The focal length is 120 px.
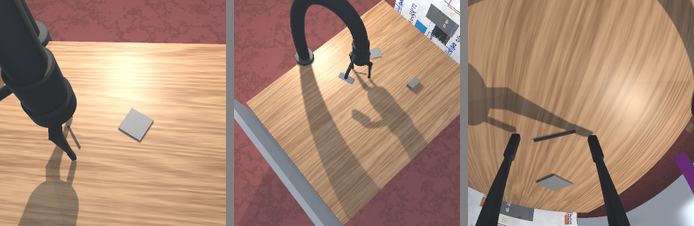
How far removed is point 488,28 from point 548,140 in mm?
150

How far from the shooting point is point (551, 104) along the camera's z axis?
0.125 meters

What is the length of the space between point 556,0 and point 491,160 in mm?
249

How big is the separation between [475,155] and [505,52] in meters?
0.199

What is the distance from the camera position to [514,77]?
0.342 feet

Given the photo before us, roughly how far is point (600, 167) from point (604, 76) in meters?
0.087

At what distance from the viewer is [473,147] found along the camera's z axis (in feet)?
0.477

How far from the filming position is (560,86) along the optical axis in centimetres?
11.7

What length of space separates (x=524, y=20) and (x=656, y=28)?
137mm

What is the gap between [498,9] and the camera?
65 mm

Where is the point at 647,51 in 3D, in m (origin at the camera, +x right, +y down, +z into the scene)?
(0.076, -0.065, 0.109)

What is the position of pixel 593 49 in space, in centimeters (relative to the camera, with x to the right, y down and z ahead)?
(1.3, -5.8, 10.3)

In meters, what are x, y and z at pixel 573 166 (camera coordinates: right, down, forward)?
(-0.009, 0.087, 0.186)

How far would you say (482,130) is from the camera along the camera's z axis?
5.12 inches

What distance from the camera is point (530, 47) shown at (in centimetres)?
9.3

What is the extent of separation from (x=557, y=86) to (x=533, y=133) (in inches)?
2.65

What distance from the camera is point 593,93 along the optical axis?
0.125 meters

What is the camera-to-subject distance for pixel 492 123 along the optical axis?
127mm
